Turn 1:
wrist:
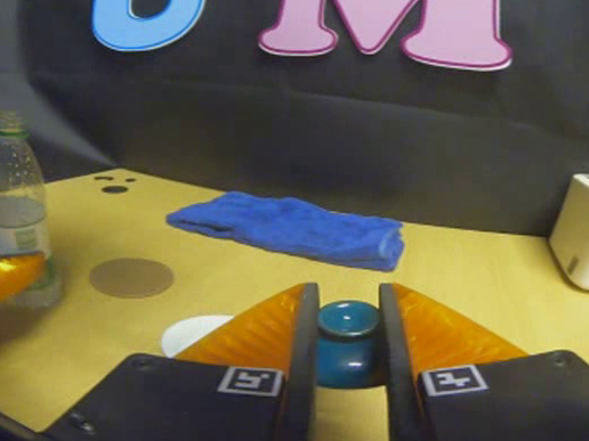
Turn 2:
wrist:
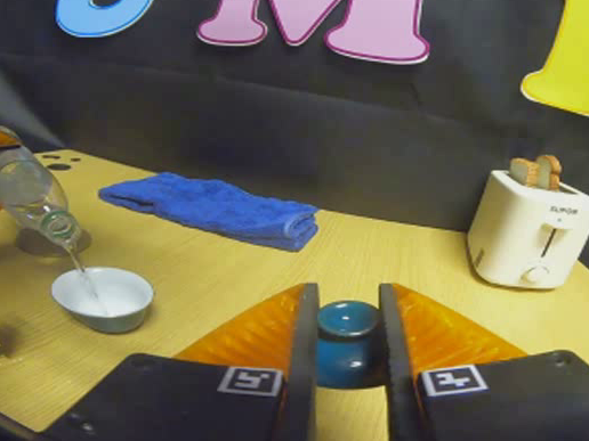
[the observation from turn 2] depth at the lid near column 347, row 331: 0.121 m
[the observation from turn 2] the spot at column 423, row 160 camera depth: 0.527 m
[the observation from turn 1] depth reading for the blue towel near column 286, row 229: 0.513 m
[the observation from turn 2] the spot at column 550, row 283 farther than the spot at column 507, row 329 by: 0.062 m
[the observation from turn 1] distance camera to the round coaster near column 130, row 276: 0.371 m
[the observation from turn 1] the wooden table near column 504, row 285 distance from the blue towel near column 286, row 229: 0.320 m
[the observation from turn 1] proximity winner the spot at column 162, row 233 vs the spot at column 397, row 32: the spot at column 397, row 32
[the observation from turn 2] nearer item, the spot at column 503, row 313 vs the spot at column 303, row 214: the spot at column 503, row 313
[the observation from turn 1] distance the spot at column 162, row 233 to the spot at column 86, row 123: 0.477 m
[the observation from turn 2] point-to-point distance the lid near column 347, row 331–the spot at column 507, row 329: 0.284 m
